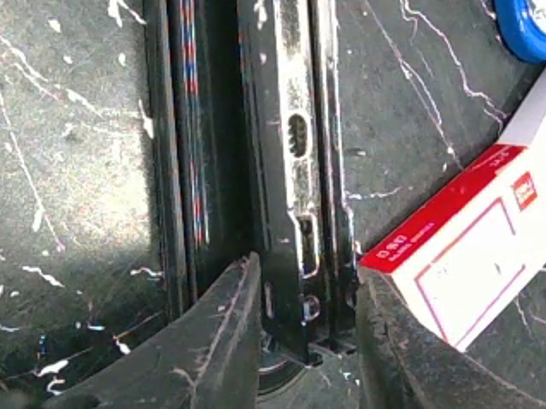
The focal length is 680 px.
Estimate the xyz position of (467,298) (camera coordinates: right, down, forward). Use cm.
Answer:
(5.5, 2.6, 18.8)

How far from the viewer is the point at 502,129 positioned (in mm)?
218

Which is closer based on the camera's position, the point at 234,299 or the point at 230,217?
the point at 234,299

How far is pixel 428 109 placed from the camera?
198mm

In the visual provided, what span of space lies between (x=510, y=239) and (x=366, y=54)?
0.07m

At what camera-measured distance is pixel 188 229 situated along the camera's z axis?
5.94 inches

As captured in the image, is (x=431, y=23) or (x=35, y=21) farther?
(x=431, y=23)

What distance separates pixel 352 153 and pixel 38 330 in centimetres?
9.1

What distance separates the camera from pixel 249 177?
0.15 m

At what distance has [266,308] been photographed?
14.7 centimetres

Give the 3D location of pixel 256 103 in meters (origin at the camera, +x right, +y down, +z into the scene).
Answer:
(-0.003, -0.021, 0.140)

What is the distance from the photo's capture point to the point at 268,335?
0.15 meters

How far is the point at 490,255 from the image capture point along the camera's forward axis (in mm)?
193

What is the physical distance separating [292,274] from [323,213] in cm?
1.5

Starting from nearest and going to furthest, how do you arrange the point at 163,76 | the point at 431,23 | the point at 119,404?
the point at 119,404 → the point at 163,76 → the point at 431,23

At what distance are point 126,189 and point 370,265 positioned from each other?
6.9 centimetres

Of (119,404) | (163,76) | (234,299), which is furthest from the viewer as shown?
(163,76)

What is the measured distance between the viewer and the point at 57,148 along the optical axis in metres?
0.14

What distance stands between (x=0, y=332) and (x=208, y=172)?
53 mm

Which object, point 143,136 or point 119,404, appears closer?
point 119,404

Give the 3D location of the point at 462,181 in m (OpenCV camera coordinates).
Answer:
(0.058, -0.007, 0.201)

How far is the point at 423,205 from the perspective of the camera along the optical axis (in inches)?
7.76
